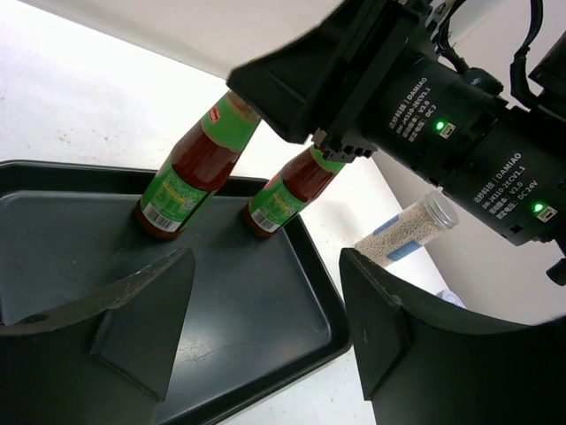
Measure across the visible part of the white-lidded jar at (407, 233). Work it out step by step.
Physical size ≈ 5.6 cm
Edges: (396, 216), (418, 248)
Size in pixels = √((418 − 396)² + (248 − 216)²) = 39 px
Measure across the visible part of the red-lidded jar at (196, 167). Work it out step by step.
Physical size ≈ 5.1 cm
Edges: (173, 147), (220, 188)
Size in pixels = √((220 − 173)² + (188 − 147)²) = 62 px
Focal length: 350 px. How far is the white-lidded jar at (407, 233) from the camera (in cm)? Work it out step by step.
Distance from the camera = focal length × physical size / size in pixels = 350 × 5.6 / 39 = 50.3 cm
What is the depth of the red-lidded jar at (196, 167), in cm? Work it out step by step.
Distance from the camera = focal length × physical size / size in pixels = 350 × 5.1 / 62 = 28.8 cm
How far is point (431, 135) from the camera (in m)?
0.176
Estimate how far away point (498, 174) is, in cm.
16.3
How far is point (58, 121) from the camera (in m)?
0.344
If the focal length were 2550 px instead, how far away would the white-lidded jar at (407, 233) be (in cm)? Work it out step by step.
Distance from the camera = focal length × physical size / size in pixels = 2550 × 5.6 / 39 = 366.2 cm
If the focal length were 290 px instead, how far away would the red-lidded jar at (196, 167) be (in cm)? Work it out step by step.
Distance from the camera = focal length × physical size / size in pixels = 290 × 5.1 / 62 = 23.9 cm
